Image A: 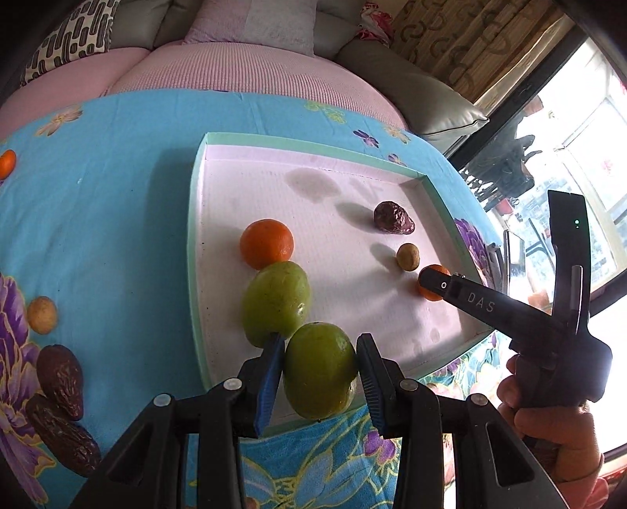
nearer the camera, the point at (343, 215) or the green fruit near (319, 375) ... green fruit near (319, 375)
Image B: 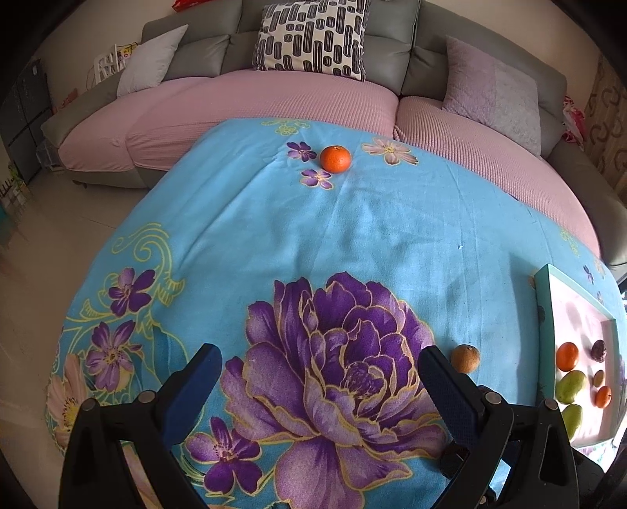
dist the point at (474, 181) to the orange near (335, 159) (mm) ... 247
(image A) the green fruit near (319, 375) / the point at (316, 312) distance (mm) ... 77
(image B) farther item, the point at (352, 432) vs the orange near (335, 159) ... orange near (335, 159)
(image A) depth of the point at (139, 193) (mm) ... 154
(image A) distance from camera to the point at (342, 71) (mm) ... 527
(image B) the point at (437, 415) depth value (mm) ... 152
